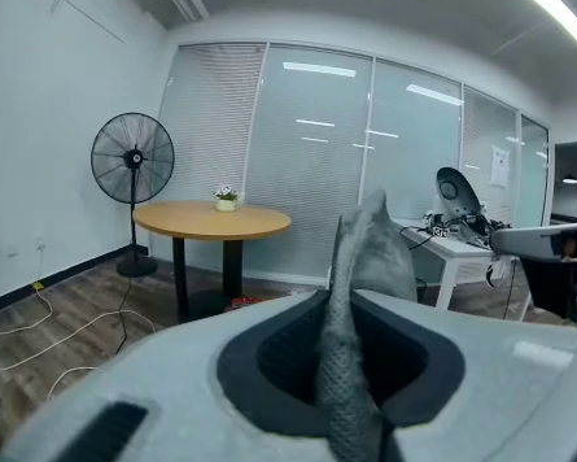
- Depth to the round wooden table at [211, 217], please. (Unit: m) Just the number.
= 1.163
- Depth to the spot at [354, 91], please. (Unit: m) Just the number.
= 1.489
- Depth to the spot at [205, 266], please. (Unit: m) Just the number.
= 2.097
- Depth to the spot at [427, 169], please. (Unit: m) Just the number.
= 1.573
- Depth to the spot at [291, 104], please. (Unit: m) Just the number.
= 1.599
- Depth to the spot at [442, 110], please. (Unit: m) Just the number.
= 1.389
